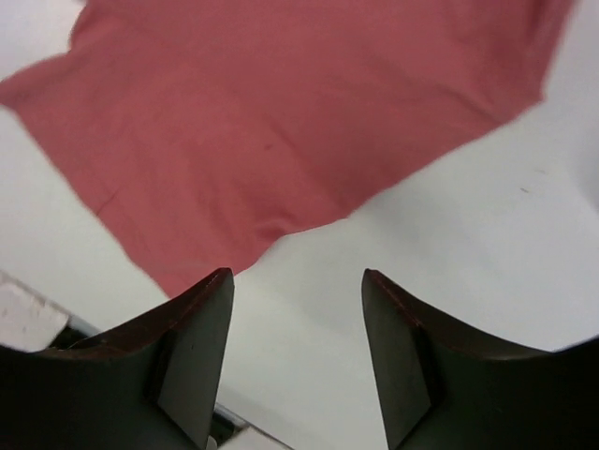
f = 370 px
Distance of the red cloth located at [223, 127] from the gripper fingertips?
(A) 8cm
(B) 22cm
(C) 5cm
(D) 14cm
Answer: D
